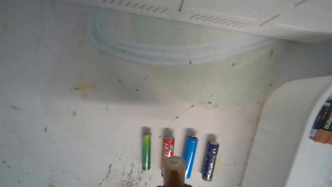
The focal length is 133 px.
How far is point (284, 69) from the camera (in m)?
0.160
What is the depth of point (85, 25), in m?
0.131
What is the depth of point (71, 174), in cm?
16.2
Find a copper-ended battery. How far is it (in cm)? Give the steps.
Location: (174, 175)
Edges: (162, 174), (184, 175)
Span in the image = √((184 − 162)² + (175 − 174)²) = 22 px
True span ≈ 1.4 cm
Depth = focal length × true span / span in the image = 133 × 1.4 / 22 = 8.5 cm
